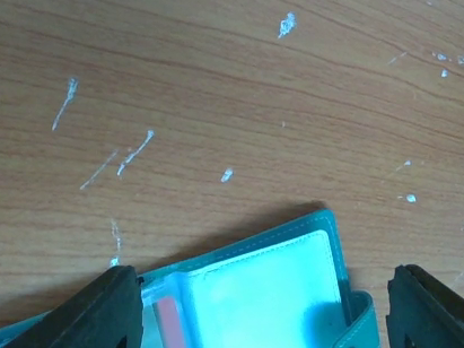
Operator: tcp to the card holder at (259,318) along the approach axis, how far
Robot: 5.2 cm.
Operator: Does the extended centerline of the gripper come within 3.1 cm of the card holder at (259,318)? Yes or no?
Robot: No.
